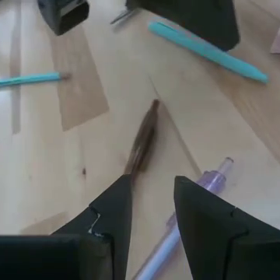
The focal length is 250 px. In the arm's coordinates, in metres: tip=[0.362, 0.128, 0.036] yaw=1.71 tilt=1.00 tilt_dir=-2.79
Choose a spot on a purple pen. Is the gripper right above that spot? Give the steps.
Purple pen: at (215, 175)
Going straight down, the gripper lands at: (175, 221)
Offset right in the picture ≈ 0.027 m
Offset up in the picture ≈ 0.027 m
Picture right, in the arm's axes = (cos(yaw), sin(yaw)) = (cos(1.71), sin(1.71)) = (-0.139, 0.990)
Picture up, in the arm's axes = (-sin(yaw), cos(yaw)) = (-0.990, -0.139)
Move = offset right · picture right + offset up · picture up = 0.027 · (-0.139, 0.990) + 0.027 · (-0.990, -0.139) = (-0.030, 0.023) m
Goal = tip + move = (0.362, 0.128) + (-0.030, 0.023) = (0.332, 0.151) m
Length of the move = √((-0.030)² + 0.023²) = 0.038 m
Lined up (within 0.02 m)? 0.038 ≥ 0.02, so no
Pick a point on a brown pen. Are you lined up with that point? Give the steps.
Brown pen: at (144, 144)
Going straight down, the gripper lands at: (175, 221)
Offset right in the picture ≈ -0.017 m
Offset up in the picture ≈ 0.057 m
Picture right, in the arm's axes = (cos(yaw), sin(yaw)) = (cos(1.71), sin(1.71)) = (-0.139, 0.990)
Picture up, in the arm's axes = (-sin(yaw), cos(yaw)) = (-0.990, -0.139)
Move = offset right · picture right + offset up · picture up = -0.017 · (-0.139, 0.990) + 0.057 · (-0.990, -0.139) = (-0.054, -0.025) m
Goal = tip + move = (0.362, 0.128) + (-0.054, -0.025) = (0.308, 0.103) m
Length of the move = √((-0.054)² + (-0.025)²) = 0.060 m
Lined up (within 0.02 m)? 0.060 ≥ 0.02, so no
